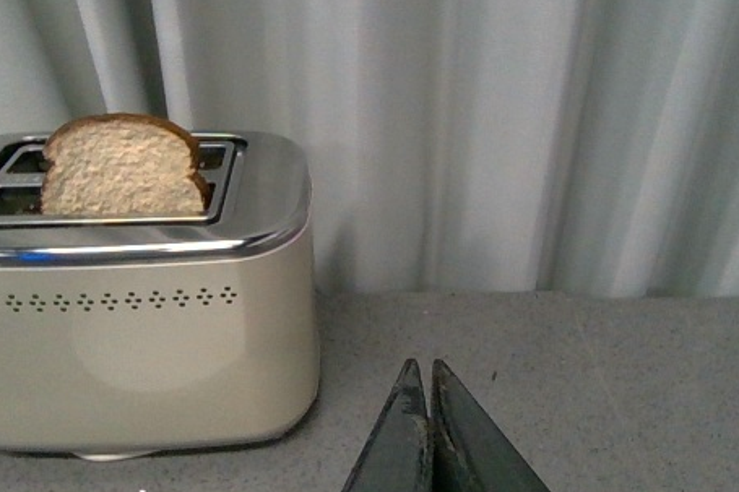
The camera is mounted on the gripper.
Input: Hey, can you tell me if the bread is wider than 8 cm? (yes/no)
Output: no
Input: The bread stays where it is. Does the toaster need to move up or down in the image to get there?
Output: up
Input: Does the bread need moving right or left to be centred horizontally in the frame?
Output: right
